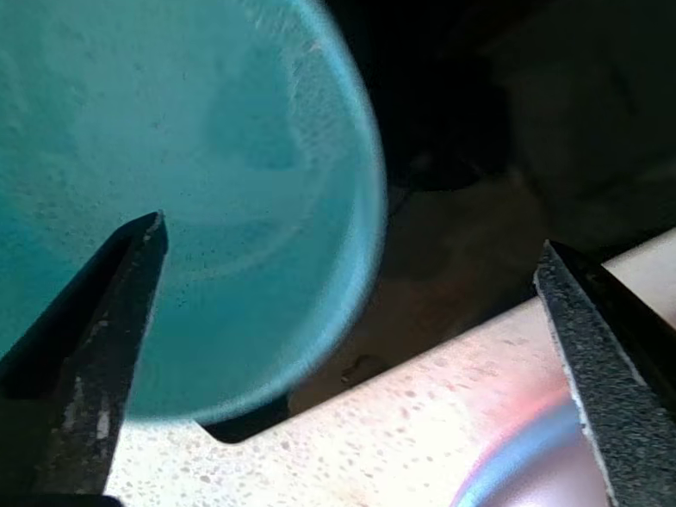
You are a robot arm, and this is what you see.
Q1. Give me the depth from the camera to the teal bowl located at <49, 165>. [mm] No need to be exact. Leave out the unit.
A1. 151

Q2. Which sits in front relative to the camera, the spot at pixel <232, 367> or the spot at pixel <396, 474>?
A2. spot at pixel <232, 367>

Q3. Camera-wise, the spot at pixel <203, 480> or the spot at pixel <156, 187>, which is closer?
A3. spot at pixel <156, 187>

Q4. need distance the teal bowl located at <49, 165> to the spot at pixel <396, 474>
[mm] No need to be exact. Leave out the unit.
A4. 180

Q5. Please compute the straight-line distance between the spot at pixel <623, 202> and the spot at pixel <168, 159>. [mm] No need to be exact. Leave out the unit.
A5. 134

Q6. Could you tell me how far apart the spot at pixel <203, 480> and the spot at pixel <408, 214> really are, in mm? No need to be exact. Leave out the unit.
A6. 152

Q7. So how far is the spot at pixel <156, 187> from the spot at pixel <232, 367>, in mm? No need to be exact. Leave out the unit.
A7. 57

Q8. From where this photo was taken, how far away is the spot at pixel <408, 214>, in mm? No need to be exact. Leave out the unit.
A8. 173

